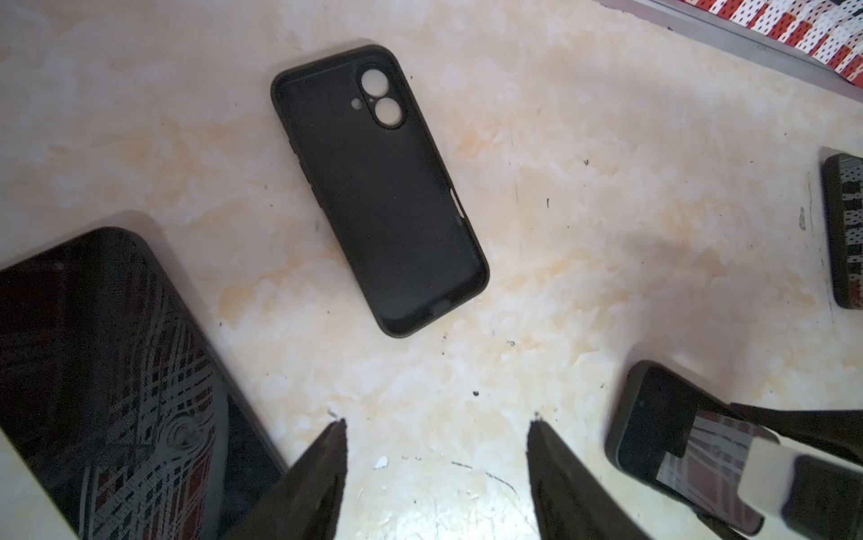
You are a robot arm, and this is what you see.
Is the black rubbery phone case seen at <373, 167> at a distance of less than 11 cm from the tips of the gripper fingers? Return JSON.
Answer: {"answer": false}
